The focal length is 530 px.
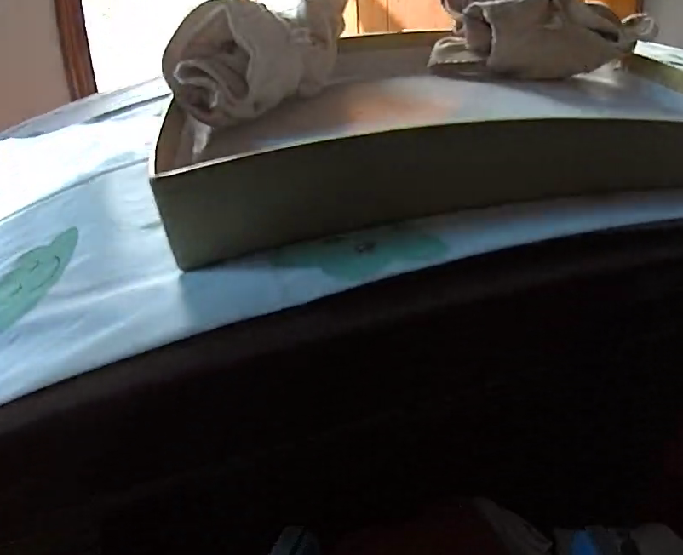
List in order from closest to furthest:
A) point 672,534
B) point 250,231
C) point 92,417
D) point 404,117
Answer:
point 92,417
point 250,231
point 672,534
point 404,117

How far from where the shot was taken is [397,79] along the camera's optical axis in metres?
0.32

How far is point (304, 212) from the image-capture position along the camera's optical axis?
13.8cm

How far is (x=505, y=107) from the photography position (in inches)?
9.91

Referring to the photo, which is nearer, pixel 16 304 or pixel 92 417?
pixel 92 417

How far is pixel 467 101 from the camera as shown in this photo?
26.5cm

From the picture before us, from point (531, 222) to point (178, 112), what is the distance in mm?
172

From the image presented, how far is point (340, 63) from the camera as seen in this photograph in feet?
1.13

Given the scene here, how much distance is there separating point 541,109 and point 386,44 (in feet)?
0.48

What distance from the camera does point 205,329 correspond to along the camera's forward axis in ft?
0.38

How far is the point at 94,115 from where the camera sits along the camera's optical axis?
424mm

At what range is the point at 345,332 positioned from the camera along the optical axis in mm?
117

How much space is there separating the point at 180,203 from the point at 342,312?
50 millimetres

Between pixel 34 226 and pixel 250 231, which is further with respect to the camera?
pixel 34 226

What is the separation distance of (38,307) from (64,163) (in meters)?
0.19

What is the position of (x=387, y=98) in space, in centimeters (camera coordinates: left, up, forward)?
(-2.2, 10.1, 28.0)

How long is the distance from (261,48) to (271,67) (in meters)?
0.01

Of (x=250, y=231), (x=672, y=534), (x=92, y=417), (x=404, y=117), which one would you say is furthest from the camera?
(x=404, y=117)

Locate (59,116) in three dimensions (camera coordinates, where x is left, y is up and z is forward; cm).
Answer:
(31.1, 19.2, 49.4)

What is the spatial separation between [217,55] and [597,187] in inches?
6.76

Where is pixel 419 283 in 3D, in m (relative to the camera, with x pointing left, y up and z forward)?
(-0.018, -0.001, 0.124)

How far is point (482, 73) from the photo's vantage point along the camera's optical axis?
0.32m

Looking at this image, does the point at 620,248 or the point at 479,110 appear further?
the point at 479,110
